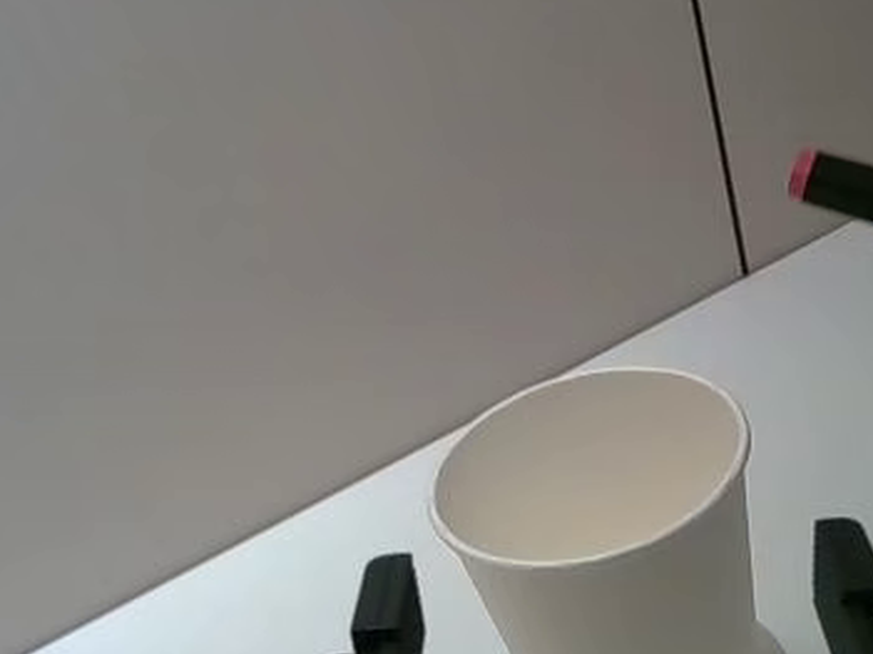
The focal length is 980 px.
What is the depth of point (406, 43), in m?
0.450
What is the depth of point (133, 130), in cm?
39.2
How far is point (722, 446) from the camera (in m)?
0.271
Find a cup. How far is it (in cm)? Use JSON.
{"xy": [598, 511], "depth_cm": 30.4}
